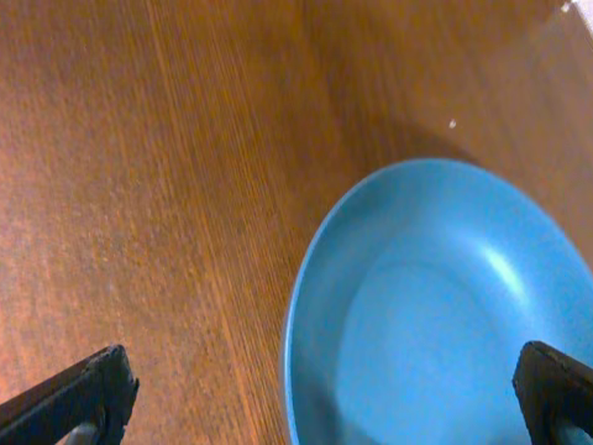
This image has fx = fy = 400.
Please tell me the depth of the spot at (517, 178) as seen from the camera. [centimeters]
That's 31.0 centimeters.
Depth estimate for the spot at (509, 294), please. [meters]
The camera is 0.240 meters from the spot at (509, 294).
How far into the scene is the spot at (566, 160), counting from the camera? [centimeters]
Looks like 35.1 centimeters.
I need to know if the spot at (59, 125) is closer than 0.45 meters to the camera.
Yes.
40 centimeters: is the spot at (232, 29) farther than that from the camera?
No.
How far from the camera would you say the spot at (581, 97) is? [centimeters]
Depth: 40.5 centimeters.
